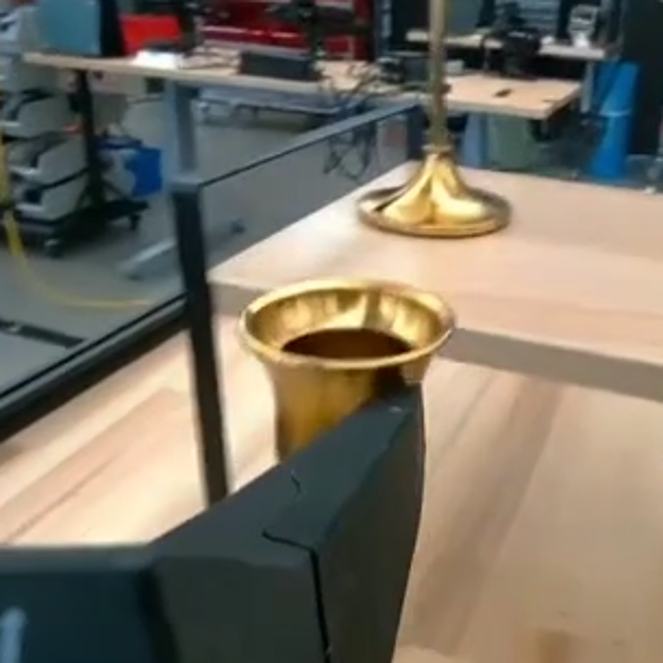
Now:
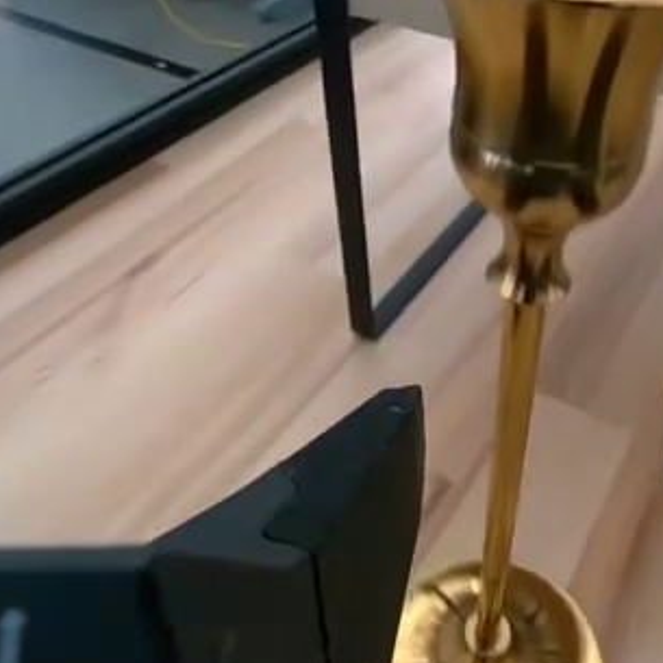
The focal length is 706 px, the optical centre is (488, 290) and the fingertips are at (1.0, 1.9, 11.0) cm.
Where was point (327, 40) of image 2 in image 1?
[192, 320]
